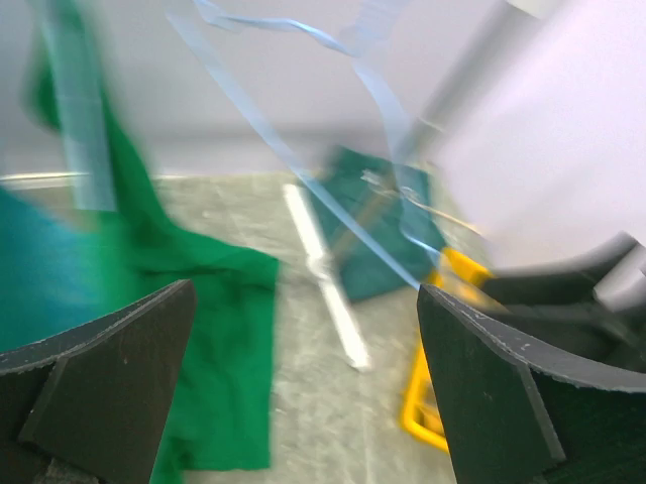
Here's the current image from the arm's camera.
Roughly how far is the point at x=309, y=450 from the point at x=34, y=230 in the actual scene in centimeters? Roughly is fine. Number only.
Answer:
50
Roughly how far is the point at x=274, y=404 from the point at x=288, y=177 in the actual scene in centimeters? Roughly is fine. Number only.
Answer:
45
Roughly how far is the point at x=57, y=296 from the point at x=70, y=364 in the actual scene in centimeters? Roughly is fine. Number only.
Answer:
57
